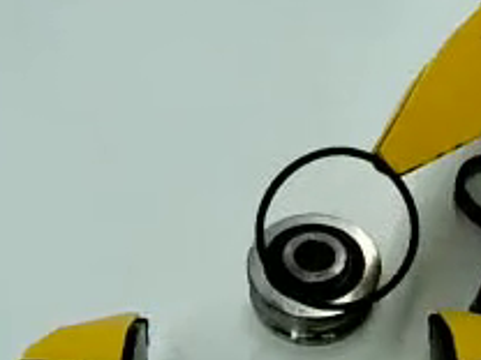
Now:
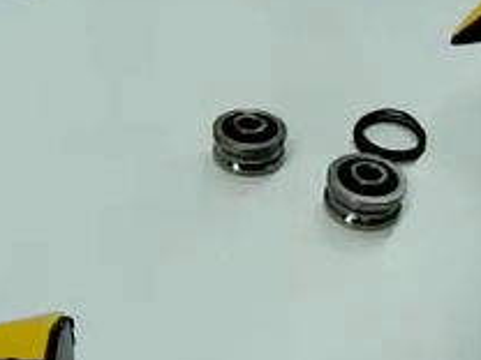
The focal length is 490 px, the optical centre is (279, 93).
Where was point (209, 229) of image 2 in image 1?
out of view
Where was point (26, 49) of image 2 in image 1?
out of view
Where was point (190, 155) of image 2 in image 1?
[216, 318]
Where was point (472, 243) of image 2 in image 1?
out of view
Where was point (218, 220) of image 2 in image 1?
out of view
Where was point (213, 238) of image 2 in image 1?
out of view
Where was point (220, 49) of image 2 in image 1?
[193, 81]
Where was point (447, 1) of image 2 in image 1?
out of view
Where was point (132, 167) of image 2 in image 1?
out of view
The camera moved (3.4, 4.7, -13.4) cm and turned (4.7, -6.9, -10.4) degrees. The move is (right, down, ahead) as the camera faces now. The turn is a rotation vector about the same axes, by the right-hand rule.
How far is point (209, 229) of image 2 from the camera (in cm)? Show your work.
Same point in image 1: out of view, so can't triangulate
Depth ~ 22.9 cm
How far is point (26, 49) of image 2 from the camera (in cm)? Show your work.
Same point in image 1: out of view, so can't triangulate
Depth ~ 38.1 cm
